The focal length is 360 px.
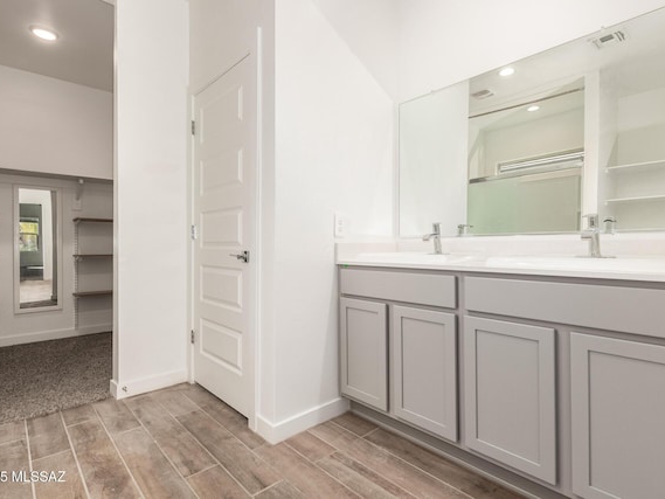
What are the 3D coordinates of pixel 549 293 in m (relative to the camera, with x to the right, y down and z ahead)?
(0.74, 0.15, 1.22)

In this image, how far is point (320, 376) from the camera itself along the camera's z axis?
1.93m

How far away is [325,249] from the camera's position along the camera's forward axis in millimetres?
1950

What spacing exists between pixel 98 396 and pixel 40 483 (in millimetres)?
858

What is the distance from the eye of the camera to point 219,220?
2205 millimetres

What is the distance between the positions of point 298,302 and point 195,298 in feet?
3.29

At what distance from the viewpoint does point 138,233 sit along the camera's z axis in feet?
7.65

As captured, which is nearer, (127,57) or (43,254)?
(127,57)

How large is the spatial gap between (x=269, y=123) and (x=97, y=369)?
2354 mm

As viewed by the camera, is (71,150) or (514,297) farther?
(71,150)

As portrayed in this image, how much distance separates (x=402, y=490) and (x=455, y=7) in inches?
97.4

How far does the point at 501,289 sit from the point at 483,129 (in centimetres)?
109

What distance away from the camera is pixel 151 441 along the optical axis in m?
1.74

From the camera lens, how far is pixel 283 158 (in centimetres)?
176

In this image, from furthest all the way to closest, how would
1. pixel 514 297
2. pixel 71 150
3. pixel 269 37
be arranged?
pixel 71 150, pixel 269 37, pixel 514 297

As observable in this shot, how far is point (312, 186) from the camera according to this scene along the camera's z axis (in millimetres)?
1880

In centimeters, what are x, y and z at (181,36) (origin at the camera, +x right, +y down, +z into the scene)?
(-105, -148, 253)

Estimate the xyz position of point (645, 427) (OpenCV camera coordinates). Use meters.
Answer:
(0.90, 0.51, 1.03)

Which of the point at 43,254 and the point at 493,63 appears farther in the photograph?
the point at 43,254

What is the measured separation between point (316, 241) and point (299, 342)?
53 centimetres

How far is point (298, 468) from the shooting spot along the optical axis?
5.00 ft

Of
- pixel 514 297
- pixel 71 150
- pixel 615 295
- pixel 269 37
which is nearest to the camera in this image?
pixel 615 295

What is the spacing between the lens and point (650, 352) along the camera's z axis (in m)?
1.02
